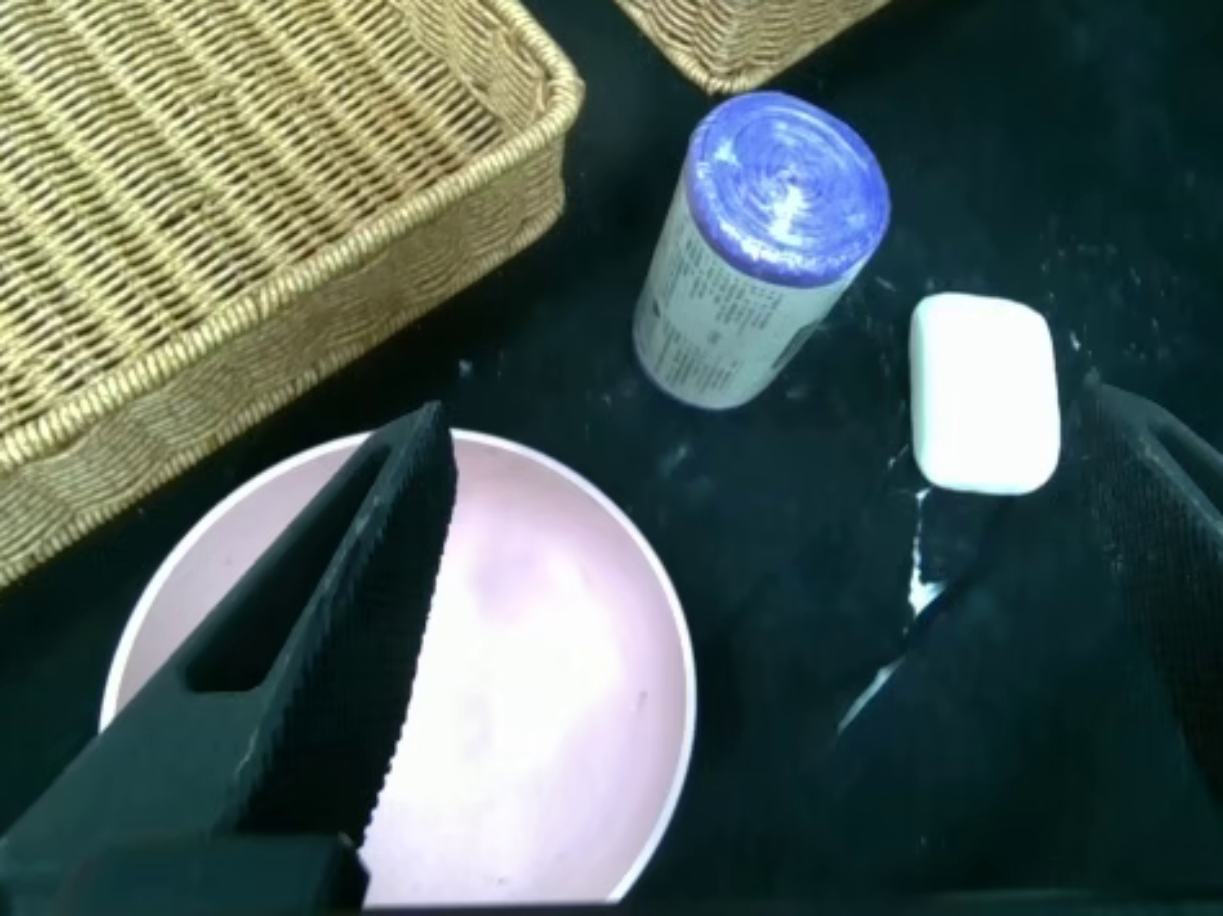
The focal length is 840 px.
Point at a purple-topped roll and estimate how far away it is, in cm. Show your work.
Pixel: (775, 228)
Opposite edges: (666, 226), (848, 284)
Size in pixels = √((848 - 666)² + (284 - 226)²) = 191 px
True size ≈ 6.0 cm
Distance from the camera = focal length × true size / size in pixels = 840 × 6.0 / 191 = 26.4 cm
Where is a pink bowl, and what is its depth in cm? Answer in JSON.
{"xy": [545, 739], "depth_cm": 28.4}
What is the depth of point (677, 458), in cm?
33.2
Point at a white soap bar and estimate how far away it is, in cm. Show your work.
Pixel: (981, 344)
Opposite edges: (912, 394), (1056, 394)
Size in pixels = 1056 - 912 = 144 px
True size ≈ 6.4 cm
Distance from the camera = focal length × true size / size in pixels = 840 × 6.4 / 144 = 37.3 cm
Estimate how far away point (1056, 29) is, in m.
0.46
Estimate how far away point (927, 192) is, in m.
0.40
